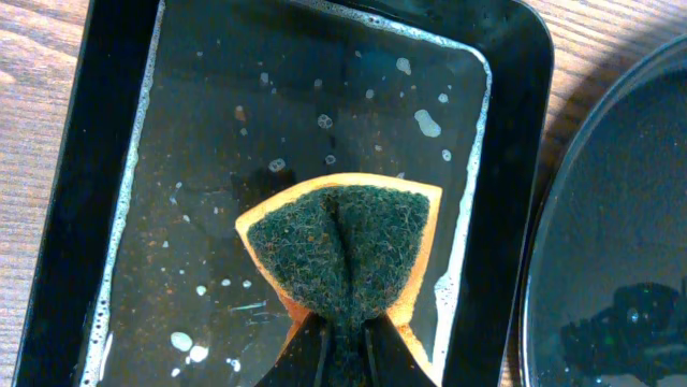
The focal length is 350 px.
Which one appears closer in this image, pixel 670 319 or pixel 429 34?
pixel 429 34

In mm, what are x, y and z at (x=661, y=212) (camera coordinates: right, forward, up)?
(206, 226, -12)

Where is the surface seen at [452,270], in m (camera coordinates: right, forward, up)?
(0.058, 0.191, -0.042)

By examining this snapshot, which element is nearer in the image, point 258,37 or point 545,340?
point 258,37

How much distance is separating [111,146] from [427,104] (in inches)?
5.91

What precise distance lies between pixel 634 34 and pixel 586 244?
0.142 meters

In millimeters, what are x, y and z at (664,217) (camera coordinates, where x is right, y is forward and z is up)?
(209, 226, -15)

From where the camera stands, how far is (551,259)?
0.206m

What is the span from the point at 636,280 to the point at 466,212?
5.15 inches

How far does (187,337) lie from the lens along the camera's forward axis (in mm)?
160

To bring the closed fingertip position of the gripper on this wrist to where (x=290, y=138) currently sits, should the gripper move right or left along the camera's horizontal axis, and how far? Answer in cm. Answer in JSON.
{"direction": "left", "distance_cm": 2.7}

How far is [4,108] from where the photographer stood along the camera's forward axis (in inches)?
5.76

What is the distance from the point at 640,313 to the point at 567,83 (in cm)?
15.5

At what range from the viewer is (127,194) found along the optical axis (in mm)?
153

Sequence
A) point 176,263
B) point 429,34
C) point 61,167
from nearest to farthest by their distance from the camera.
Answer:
point 61,167, point 176,263, point 429,34

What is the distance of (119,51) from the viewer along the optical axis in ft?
0.441

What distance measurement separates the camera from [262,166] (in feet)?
0.551

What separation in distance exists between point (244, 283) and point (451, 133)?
13.3 cm

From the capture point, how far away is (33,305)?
111mm

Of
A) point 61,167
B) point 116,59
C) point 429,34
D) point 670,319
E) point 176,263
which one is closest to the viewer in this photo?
point 61,167

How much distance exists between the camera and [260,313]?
168mm

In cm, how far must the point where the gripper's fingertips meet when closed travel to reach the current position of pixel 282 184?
8.9

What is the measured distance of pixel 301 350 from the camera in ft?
0.215

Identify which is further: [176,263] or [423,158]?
[423,158]

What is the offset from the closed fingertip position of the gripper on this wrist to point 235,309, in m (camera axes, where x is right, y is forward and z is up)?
(-0.052, 0.070, -0.021)

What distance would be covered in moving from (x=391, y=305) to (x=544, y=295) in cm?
16.8

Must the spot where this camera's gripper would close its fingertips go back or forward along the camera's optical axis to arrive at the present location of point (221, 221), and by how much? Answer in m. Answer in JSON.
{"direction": "forward", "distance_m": 0.068}
